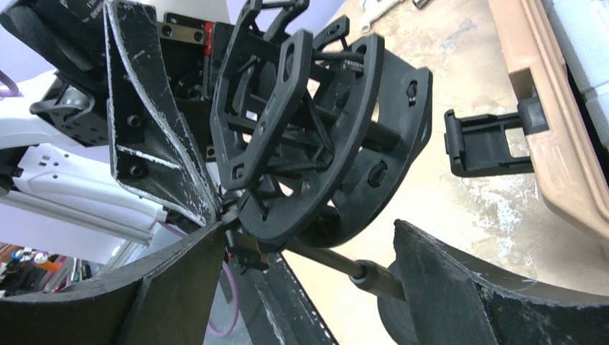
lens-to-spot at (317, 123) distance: 11 cm
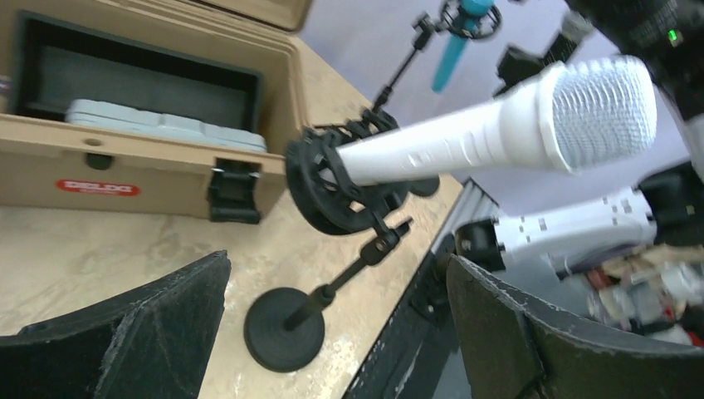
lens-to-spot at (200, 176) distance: 40 cm
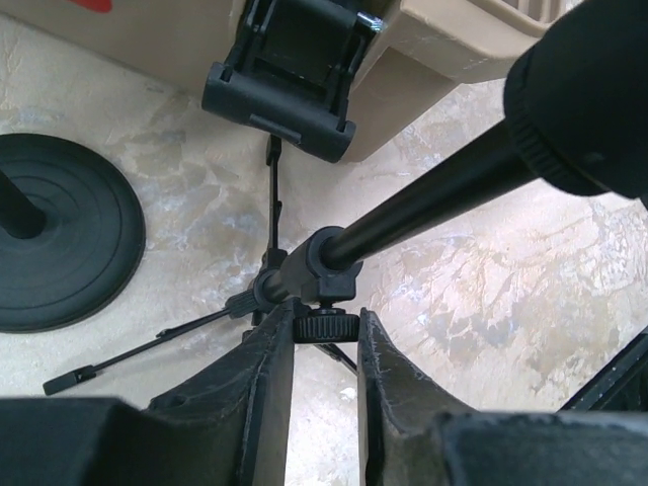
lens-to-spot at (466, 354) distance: 32 cm
